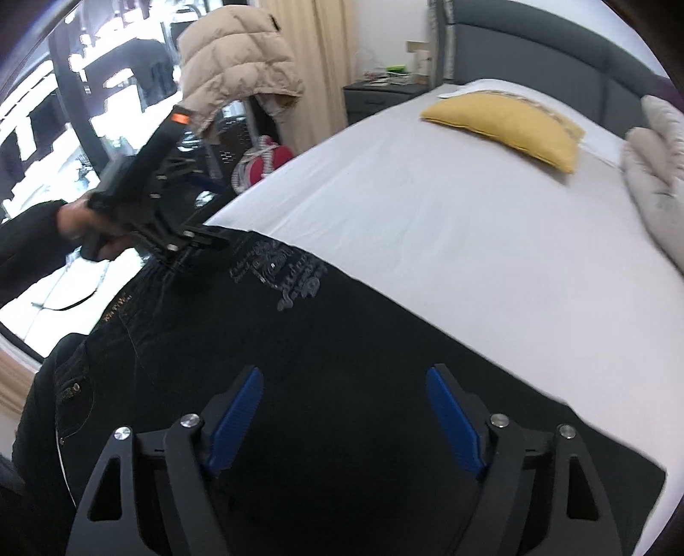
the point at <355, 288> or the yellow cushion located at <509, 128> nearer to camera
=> the point at <355, 288>
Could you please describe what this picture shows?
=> A bedroom seen from a gripper's camera, with a dark garment spread over a white-covered bed, another black gripper-like device held by a person at the left, and clothes hanging near a bright window.
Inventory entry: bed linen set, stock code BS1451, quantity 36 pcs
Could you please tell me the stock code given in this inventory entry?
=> BS1451
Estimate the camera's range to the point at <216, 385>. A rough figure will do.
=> 18 centimetres
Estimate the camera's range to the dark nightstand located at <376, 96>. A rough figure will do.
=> 123 centimetres
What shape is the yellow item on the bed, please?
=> It is roughly rectangular with a softly padded form.
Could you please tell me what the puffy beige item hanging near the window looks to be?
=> A quilted puffer jacket
